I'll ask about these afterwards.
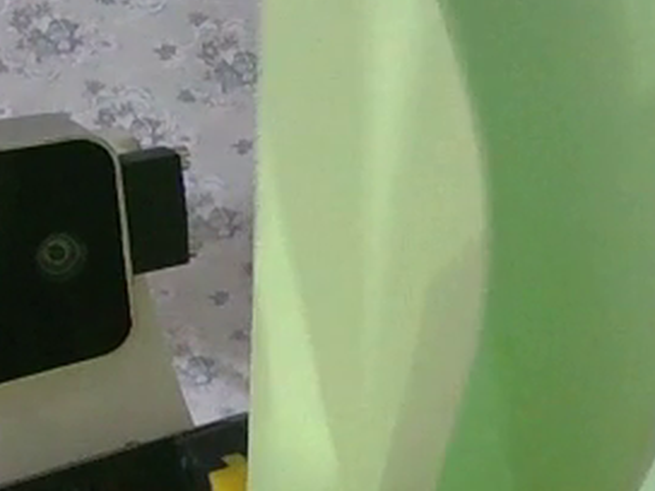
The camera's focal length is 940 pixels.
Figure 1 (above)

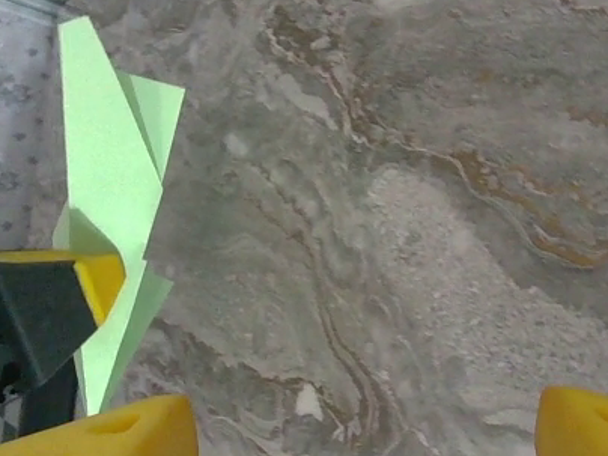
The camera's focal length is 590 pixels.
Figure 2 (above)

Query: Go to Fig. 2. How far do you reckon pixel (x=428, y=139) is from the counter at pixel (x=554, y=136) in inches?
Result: Roughly 2.6 inches.
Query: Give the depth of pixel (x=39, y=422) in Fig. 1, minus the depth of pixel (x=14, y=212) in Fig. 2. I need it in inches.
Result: -23.0 inches.
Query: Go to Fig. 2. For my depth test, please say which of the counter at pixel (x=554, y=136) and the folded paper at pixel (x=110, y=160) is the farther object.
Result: The folded paper.
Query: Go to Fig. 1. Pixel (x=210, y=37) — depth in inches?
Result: Roughly 26.2 inches.
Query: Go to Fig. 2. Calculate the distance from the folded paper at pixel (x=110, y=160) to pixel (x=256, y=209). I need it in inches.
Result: Roughly 4.1 inches.
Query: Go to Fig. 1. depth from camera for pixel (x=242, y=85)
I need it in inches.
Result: Roughly 26.6 inches.
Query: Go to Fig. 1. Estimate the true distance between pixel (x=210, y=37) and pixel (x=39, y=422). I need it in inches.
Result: Roughly 20.5 inches.
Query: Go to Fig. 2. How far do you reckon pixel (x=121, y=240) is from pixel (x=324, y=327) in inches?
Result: Roughly 4.5 inches.
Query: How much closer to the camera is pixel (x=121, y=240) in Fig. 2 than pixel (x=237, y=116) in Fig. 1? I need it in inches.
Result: 14.5 inches.
